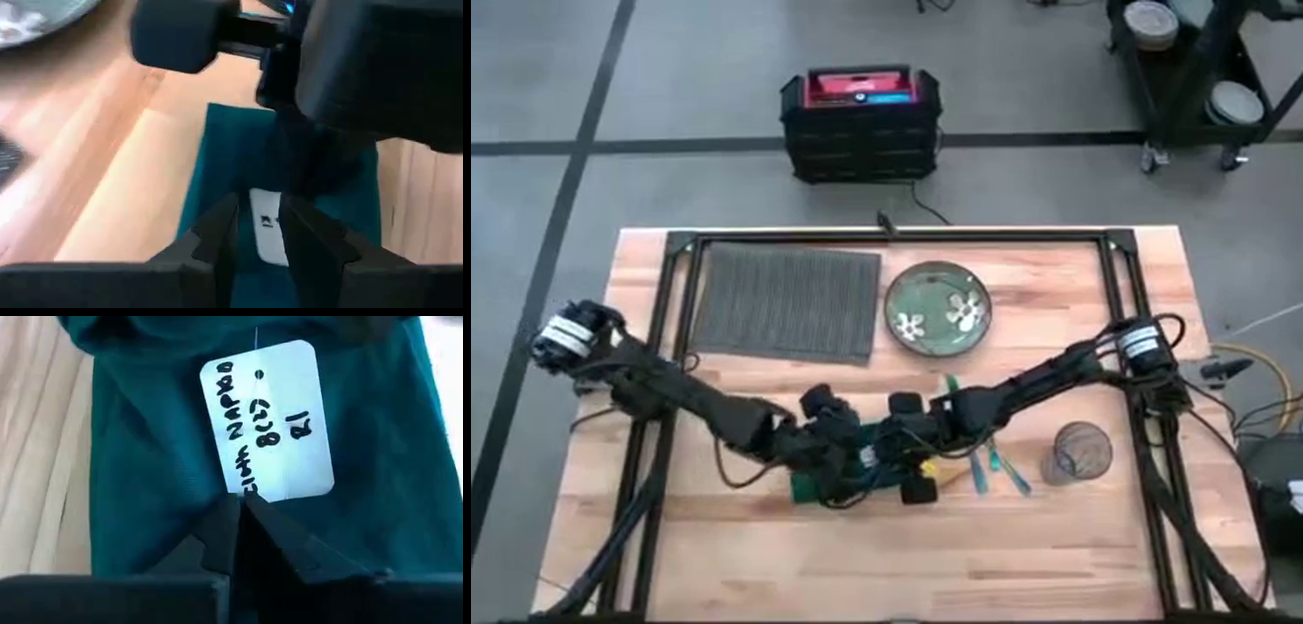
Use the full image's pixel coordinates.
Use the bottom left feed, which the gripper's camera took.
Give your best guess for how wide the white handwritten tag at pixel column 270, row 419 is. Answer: I'd say 36 millimeters.
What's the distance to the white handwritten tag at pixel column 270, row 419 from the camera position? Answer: 104 millimeters, roughly.
